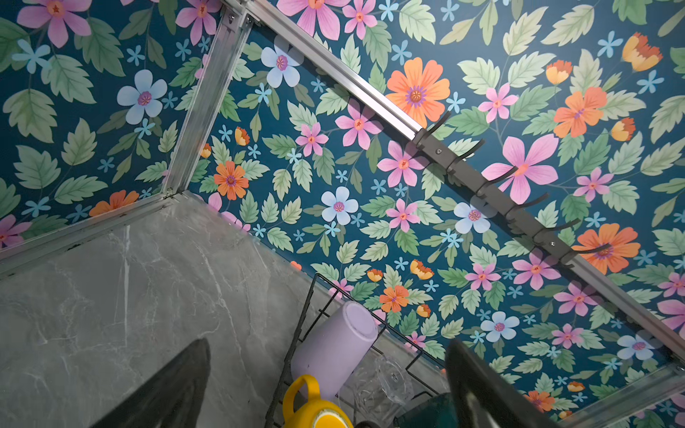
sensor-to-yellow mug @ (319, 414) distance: 0.239m
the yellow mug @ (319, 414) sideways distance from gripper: 0.007m left
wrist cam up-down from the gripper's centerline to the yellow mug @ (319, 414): 0.184m down
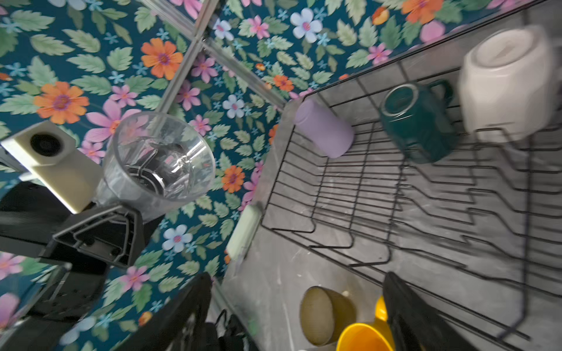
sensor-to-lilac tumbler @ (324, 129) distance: 0.422m
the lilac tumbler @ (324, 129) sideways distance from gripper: 0.070m right
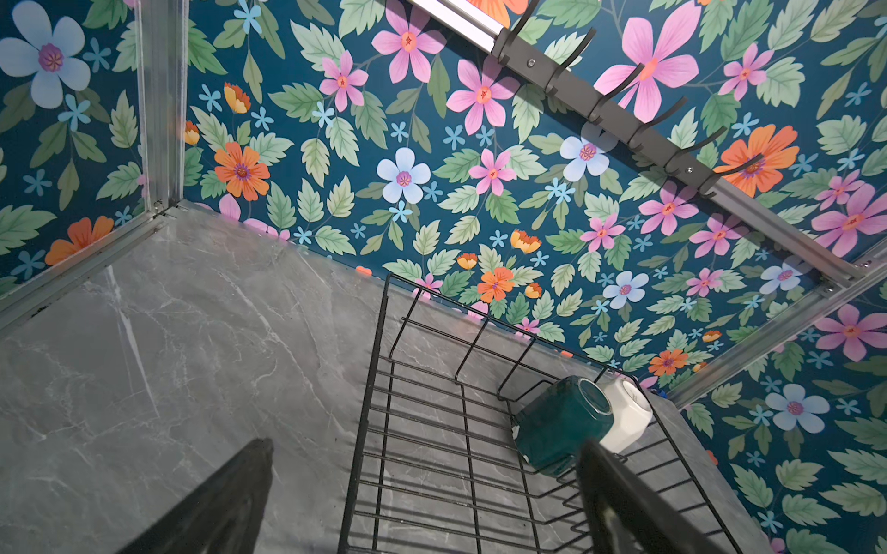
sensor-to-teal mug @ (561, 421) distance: 0.368m
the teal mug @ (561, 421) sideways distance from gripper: 0.166m right
